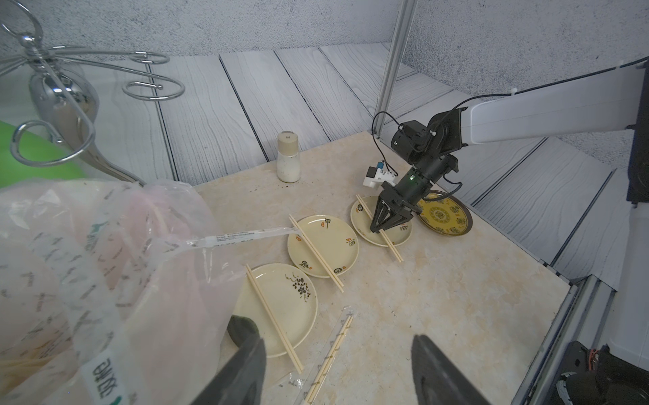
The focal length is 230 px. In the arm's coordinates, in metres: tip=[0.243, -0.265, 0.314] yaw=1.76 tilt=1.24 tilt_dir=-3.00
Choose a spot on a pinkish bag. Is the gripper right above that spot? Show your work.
Pinkish bag: at (105, 245)
Where the gripper would land: below the picture
Gap right in the picture ≈ -0.166 m
Gap up in the picture ≈ 0.076 m
Picture right, in the arm's axes = (cos(yaw), sin(yaw)) = (cos(1.76), sin(1.76)) = (-0.188, 0.982)
Picture up, in the arm's axes = (-sin(yaw), cos(yaw)) = (-0.982, -0.188)
Move = gap right · picture right + gap up · picture up = -0.166 · (-0.188, 0.982) + 0.076 · (-0.982, -0.188) = (-0.043, -0.177) m
Target = tip + move = (0.243, -0.265) + (-0.043, -0.177) = (0.200, -0.442) m
Distance to move = √((-0.043)² + (-0.177)²) = 0.182 m
Lined up (within 0.02 m)? 0.182 ≥ 0.02, so no
